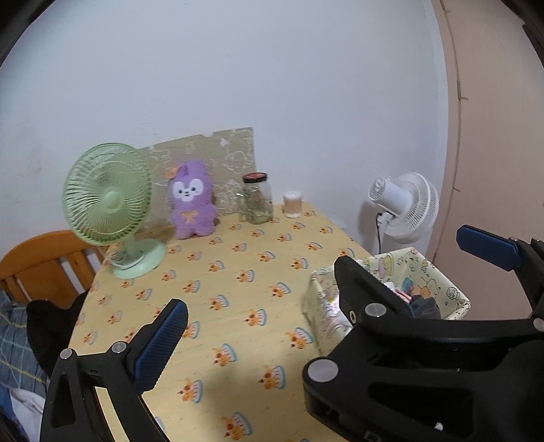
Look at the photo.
i need the depth for pixel (277, 92)
Report lengths in centimeters. Round it.
62 cm

i need the depth for pixel (161, 346)
Report lengths in centimeters. Round it.
7 cm

i need the depth for pixel (412, 142)
Report lengths in centimeters. Round it.
84 cm

i need the depth for pixel (109, 142)
Report lengths in centimeters. Round it.
51 cm

i need the depth for pixel (247, 178)
Report lengths in centimeters. Round it.
61 cm

i need the depth for pixel (431, 188)
Report lengths in centimeters. Round it.
64 cm

How far does the camera sit from pixel (286, 78) in centimeters? Round it.
60 cm

